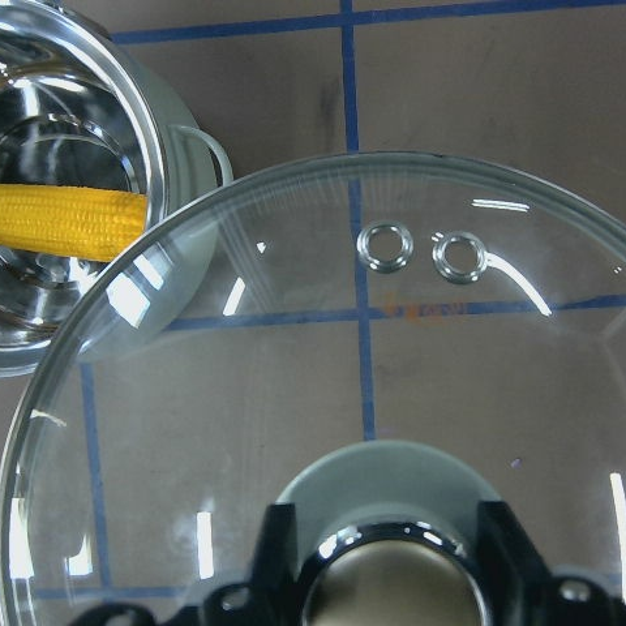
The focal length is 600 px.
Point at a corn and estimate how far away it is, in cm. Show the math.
Position in the image: (84, 222)
Edges: (29, 250), (35, 185)
Apparent span = sqrt((35 - 29)^2 + (250 - 185)^2) = 65 px
Physical span: about 4.7 cm
Depth = focal length * physical span / apparent span = 600 * 4.7 / 65 = 43.4 cm
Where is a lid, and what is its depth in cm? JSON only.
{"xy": [449, 355], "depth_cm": 48.0}
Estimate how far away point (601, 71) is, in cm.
47.5
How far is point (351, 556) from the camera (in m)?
0.134
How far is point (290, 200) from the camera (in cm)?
21.4
